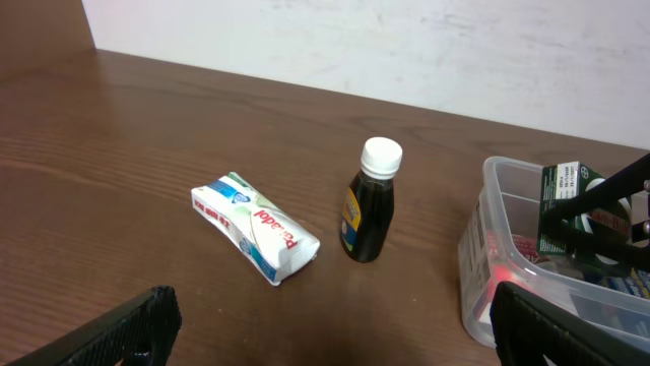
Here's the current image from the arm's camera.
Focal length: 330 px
the container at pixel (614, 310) offset from the jaw tips along pointing direction: 6.3cm.
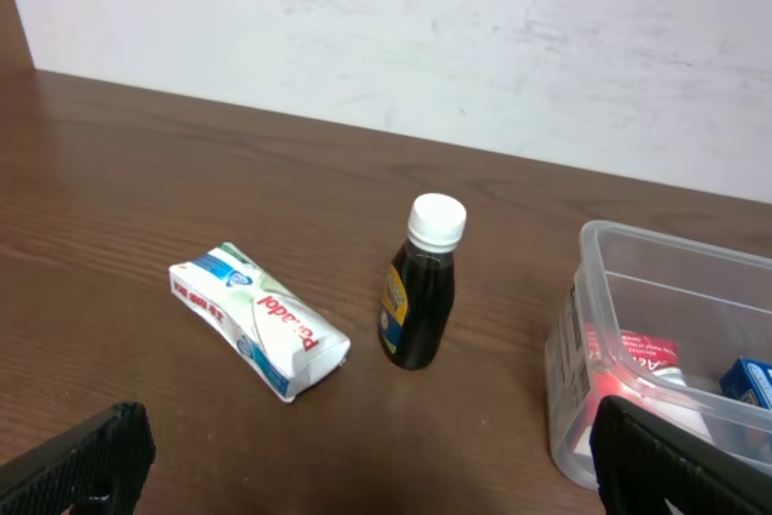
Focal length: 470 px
the container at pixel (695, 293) offset from the jaw tips along pointing direction: 17.9cm.
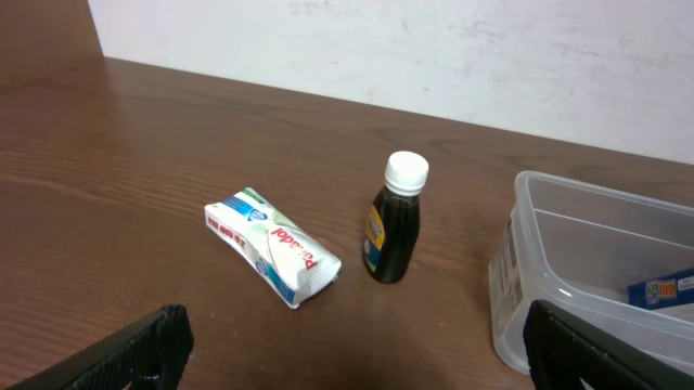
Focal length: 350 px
the blue packet offset from the jaw tips along pointing direction: 14.7cm.
